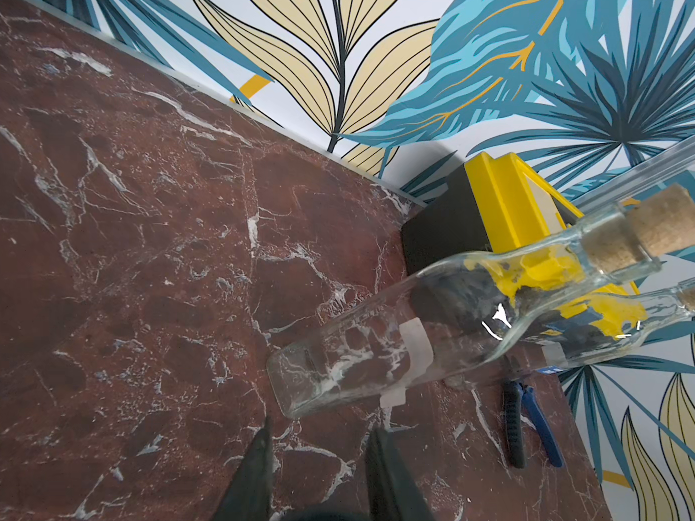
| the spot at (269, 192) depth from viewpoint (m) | 0.39 |
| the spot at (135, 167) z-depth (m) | 0.29 |
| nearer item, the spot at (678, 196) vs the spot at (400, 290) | spot at (678, 196) |
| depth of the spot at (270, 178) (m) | 0.40 |
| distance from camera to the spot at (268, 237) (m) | 0.36 |
